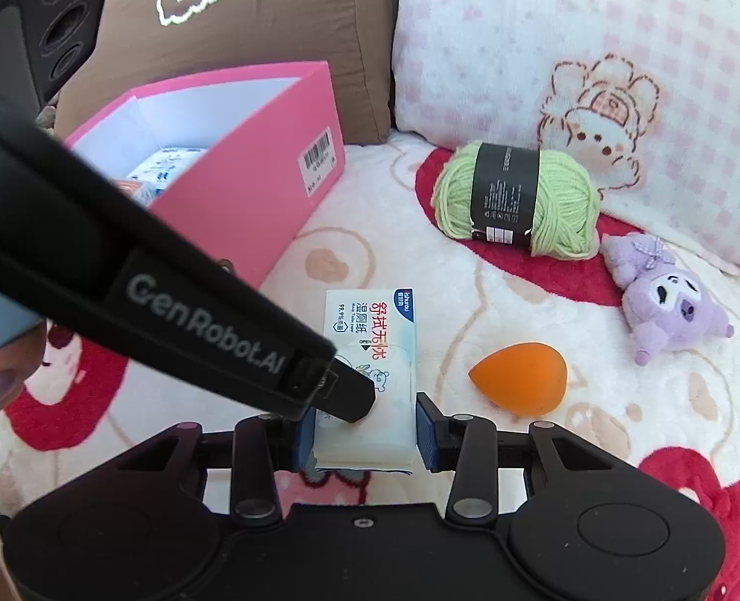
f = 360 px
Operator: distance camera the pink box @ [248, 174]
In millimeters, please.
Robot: About 212 millimeters.
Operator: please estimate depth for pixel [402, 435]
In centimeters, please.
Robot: It's about 13 centimeters away.
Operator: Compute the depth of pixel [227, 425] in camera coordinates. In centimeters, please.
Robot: It's 20 centimeters away.
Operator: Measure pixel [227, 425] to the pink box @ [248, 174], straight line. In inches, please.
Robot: Roughly 6 inches in a straight line.
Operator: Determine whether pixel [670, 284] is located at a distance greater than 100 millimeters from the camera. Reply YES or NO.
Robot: YES.
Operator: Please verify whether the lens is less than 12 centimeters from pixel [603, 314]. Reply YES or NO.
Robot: NO.
